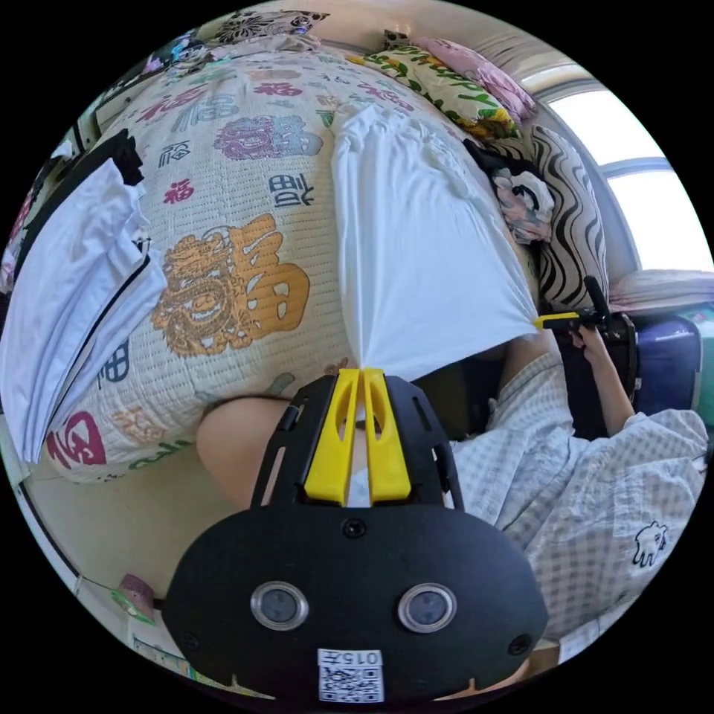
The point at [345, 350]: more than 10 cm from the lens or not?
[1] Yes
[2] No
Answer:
[1]
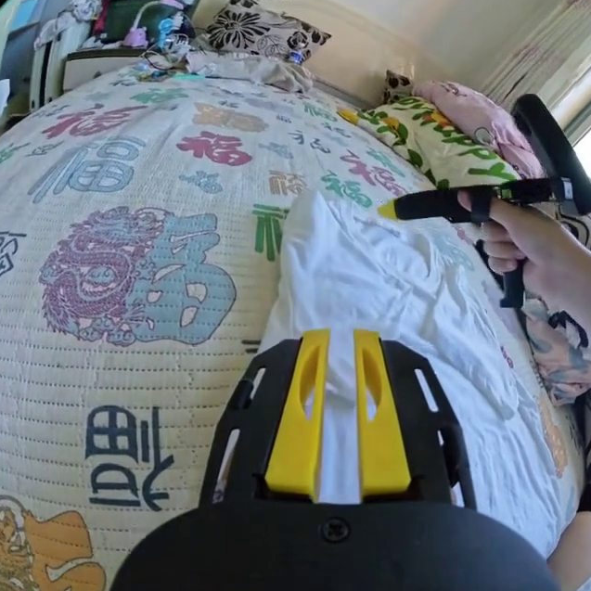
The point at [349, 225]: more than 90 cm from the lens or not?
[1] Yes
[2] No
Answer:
[2]
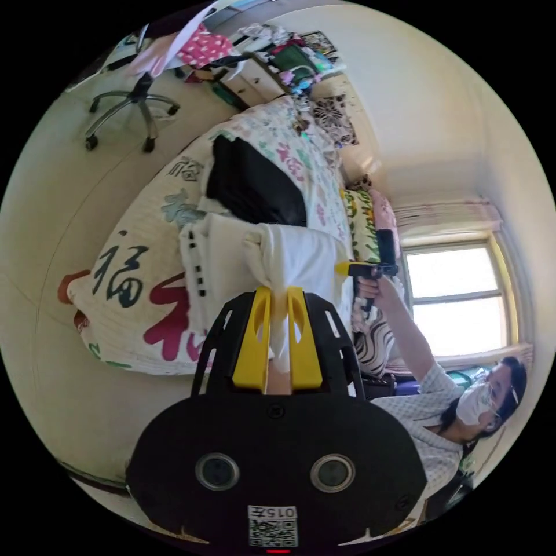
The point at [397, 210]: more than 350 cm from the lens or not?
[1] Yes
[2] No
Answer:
[2]
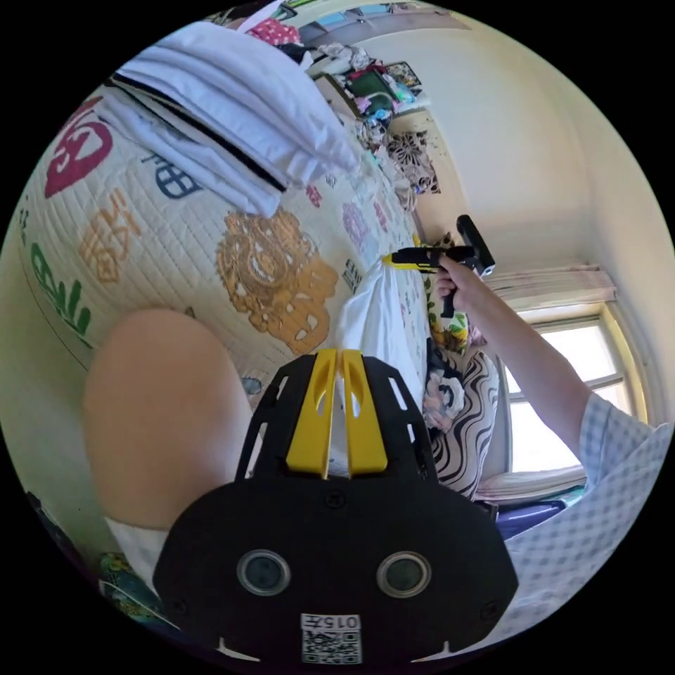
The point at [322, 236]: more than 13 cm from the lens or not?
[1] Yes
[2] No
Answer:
[1]
